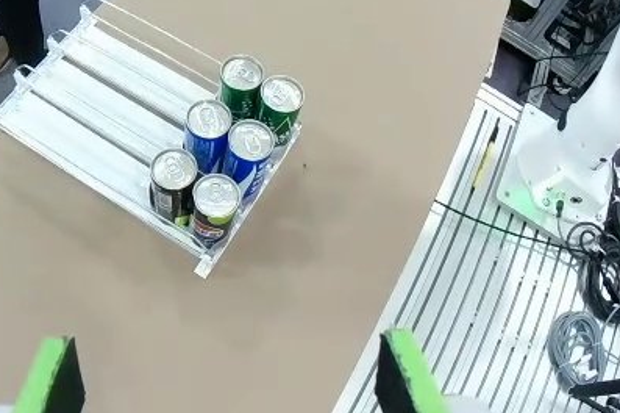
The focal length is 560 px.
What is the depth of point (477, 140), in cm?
99.1
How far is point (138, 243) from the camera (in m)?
0.699
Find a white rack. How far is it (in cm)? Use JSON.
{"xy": [105, 102], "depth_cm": 77.7}
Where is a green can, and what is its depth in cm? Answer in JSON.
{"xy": [239, 71], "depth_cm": 65.6}
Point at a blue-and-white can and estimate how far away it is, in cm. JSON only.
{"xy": [250, 140], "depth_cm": 61.7}
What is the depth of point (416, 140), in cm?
81.1
